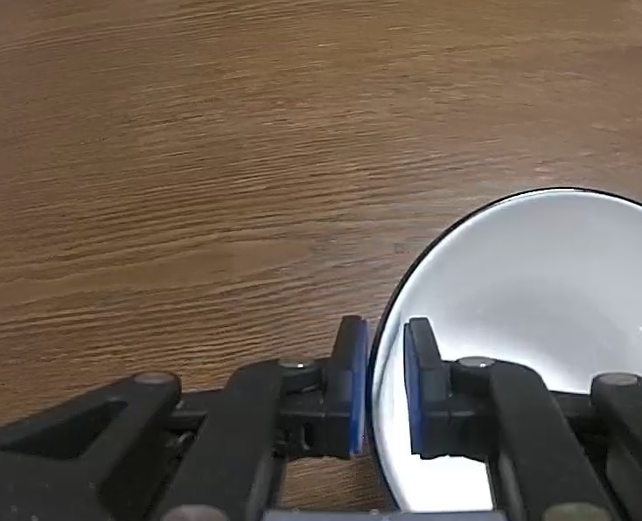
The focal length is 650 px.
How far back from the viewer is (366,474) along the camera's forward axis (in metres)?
0.292

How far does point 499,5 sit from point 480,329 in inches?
14.19

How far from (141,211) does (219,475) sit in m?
0.307

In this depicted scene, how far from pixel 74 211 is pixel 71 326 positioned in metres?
0.072

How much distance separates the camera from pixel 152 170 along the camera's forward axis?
0.376 meters

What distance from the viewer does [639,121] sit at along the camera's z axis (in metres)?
0.404

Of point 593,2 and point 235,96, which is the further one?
point 593,2

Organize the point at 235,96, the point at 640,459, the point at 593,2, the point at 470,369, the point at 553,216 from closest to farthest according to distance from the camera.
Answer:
the point at 640,459 < the point at 470,369 < the point at 553,216 < the point at 235,96 < the point at 593,2

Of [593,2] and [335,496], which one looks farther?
[593,2]

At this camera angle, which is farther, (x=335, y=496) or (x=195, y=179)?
(x=195, y=179)

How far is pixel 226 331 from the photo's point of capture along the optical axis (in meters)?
0.329

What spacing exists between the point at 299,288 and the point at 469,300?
169 millimetres

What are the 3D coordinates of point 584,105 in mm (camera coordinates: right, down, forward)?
(179, -103, 410)

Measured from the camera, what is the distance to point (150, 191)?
1.210 feet

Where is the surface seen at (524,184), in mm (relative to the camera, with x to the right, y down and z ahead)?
(122, -45, 377)

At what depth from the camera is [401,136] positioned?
1.287 ft

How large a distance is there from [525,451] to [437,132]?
1.108 ft

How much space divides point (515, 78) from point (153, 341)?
29.0 cm

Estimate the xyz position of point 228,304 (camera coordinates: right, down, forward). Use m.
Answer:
(-0.048, 0.023, 0.336)

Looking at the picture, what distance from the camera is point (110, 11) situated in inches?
17.54

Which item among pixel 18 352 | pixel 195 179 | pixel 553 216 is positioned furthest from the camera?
pixel 195 179

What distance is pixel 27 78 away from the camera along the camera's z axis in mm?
411

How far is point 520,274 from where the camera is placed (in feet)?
0.597
